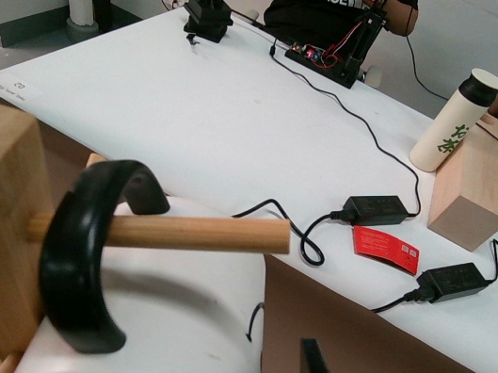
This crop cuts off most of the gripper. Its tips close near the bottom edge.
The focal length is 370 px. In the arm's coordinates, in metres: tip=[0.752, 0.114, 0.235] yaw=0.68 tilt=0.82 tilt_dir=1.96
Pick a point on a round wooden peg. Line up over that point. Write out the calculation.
Round wooden peg: at (196, 234)
Where the gripper would land: (232, 356)
Gap right in the image ≈ -0.030 m
Gap up in the image ≈ 0.005 m
Image right, in the arm's axes = (cos(yaw), sin(yaw)) = (cos(0.68), sin(0.68)) = (0.778, 0.629)
Image up, in the arm's axes = (-sin(yaw), cos(yaw)) = (-0.629, 0.778)
Move = gap right * image right + gap up * image up = -0.030 * (0.778, 0.629) + 0.005 * (-0.629, 0.778) = (-0.026, -0.015) m
Goal = tip + move = (0.752, 0.114) + (-0.026, -0.015) = (0.726, 0.099) m
Distance to move = sqrt((-0.026)^2 + (-0.015)^2) = 0.030 m
Already lined up (within 0.02 m)? 0.030 >= 0.02, so no
